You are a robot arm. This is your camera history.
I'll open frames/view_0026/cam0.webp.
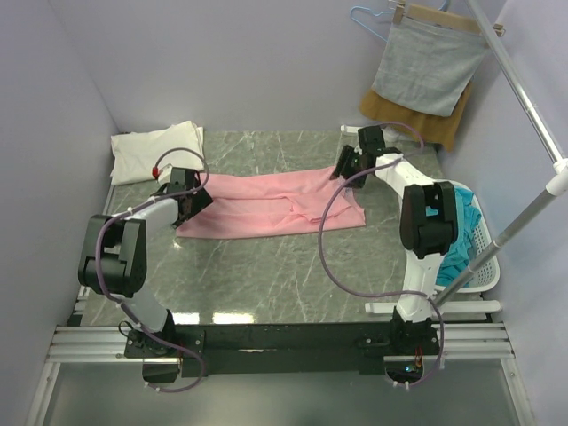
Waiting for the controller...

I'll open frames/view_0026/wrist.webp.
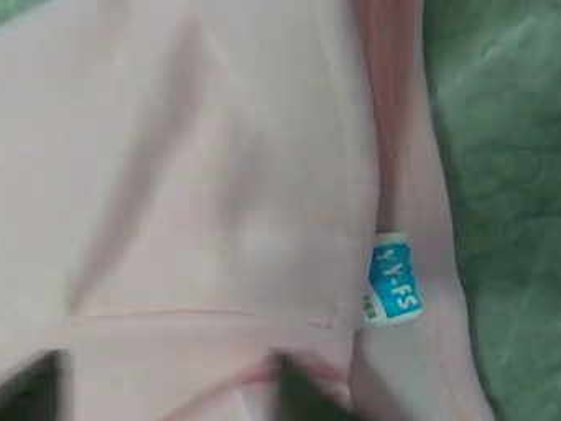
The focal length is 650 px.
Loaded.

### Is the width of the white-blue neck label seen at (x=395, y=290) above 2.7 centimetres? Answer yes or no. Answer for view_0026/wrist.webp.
No.

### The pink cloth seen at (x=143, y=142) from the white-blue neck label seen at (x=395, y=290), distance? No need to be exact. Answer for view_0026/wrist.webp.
Approx. 8 centimetres.

